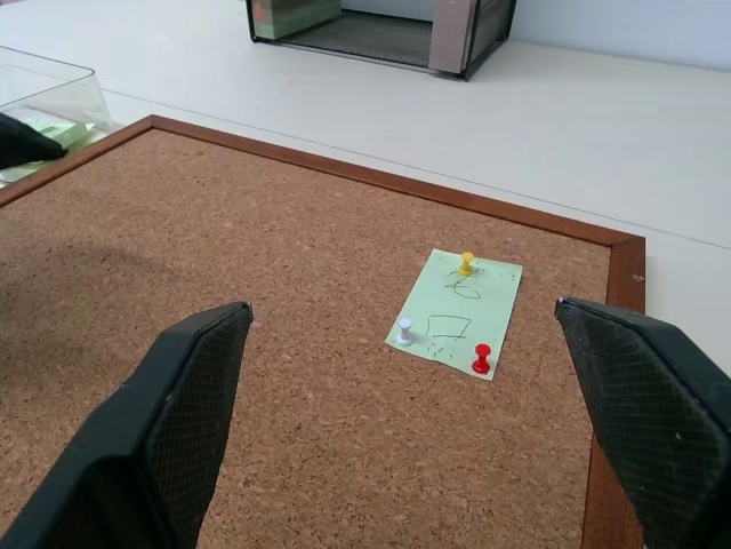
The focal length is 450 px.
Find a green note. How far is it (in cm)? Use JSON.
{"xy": [456, 310], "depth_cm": 22.3}
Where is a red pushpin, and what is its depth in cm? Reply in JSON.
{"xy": [480, 358], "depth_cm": 19.2}
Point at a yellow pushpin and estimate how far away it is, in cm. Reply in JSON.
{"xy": [466, 262], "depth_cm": 24.1}
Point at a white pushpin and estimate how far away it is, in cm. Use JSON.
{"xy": [403, 332], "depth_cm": 20.5}
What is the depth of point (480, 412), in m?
0.18
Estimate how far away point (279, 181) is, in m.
0.31
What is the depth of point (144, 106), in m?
0.44
